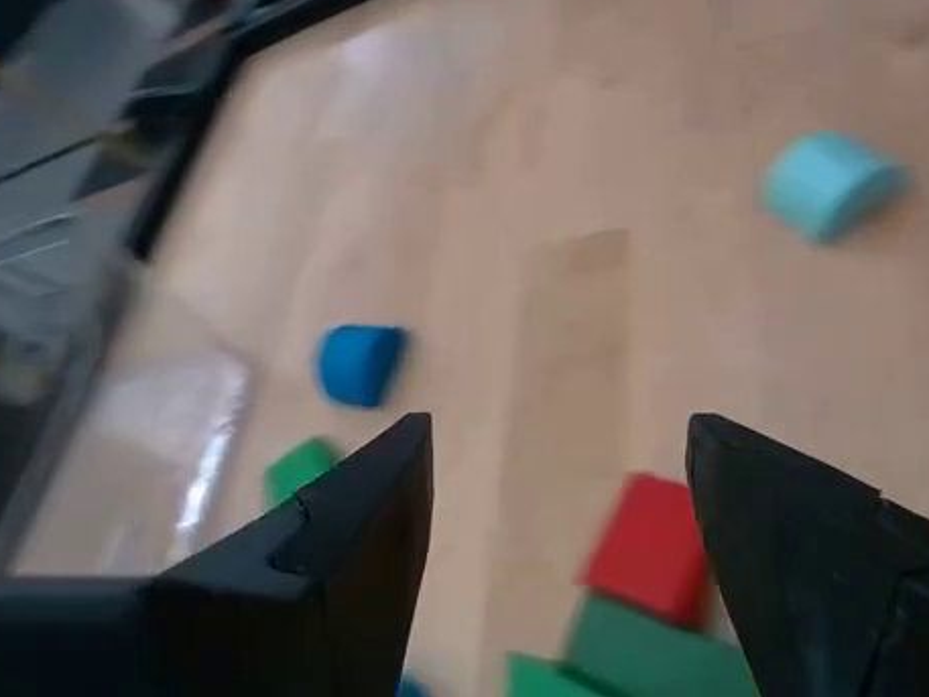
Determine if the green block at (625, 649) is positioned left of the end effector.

no

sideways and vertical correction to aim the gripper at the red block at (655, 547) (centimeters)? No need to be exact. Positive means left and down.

[-3, 6]

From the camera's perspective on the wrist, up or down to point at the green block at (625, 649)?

down

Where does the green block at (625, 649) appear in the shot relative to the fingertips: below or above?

below

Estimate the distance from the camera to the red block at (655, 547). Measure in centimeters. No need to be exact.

18

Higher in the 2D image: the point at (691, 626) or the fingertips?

the fingertips

